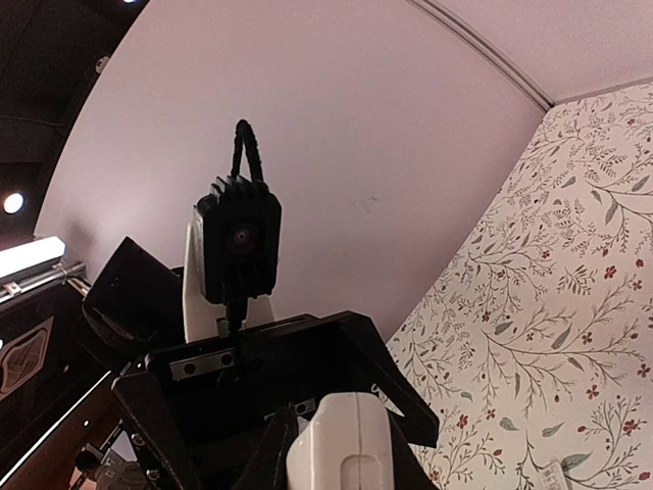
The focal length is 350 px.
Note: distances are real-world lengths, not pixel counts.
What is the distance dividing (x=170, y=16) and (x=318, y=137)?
46.7cm

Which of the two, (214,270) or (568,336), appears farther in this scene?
(568,336)

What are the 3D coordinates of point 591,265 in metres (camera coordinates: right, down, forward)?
(0.306, 0.026, 0.326)

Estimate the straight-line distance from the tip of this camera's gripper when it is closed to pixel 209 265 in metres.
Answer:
0.083

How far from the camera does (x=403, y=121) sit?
0.696 metres

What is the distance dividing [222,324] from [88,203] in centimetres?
77.4

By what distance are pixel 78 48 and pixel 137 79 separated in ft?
7.540

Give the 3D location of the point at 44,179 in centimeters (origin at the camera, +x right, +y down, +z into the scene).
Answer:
(-248.6, -56.3, 231.0)

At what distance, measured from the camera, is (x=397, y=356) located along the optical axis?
25.38 inches

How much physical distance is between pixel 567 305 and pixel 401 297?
45.4 cm

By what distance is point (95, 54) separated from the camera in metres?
2.145

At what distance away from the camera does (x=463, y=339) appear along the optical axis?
0.489 metres

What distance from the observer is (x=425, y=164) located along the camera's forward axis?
0.713 m

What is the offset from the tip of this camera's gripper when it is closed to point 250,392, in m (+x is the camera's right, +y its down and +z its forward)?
(-0.042, 0.026, 0.076)

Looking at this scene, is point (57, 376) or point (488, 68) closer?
point (488, 68)

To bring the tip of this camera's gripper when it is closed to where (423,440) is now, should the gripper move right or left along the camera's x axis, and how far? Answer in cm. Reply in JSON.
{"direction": "right", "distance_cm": 4.0}

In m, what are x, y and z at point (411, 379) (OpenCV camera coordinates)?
(0.140, 0.228, 0.546)

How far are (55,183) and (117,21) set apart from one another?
8.066ft

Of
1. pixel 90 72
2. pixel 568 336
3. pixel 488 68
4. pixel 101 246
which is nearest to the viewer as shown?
pixel 568 336

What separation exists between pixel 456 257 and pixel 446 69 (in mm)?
411

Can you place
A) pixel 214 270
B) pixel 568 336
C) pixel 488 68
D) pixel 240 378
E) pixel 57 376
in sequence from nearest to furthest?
pixel 214 270 → pixel 240 378 → pixel 568 336 → pixel 488 68 → pixel 57 376

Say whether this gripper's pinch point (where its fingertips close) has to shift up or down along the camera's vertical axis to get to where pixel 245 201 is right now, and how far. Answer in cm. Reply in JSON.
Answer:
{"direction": "up", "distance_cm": 7.0}

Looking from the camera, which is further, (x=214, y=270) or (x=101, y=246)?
(x=101, y=246)

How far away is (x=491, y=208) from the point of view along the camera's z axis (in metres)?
0.659

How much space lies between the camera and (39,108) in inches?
75.87

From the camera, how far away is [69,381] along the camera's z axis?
3.745 metres

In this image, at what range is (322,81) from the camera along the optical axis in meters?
0.677
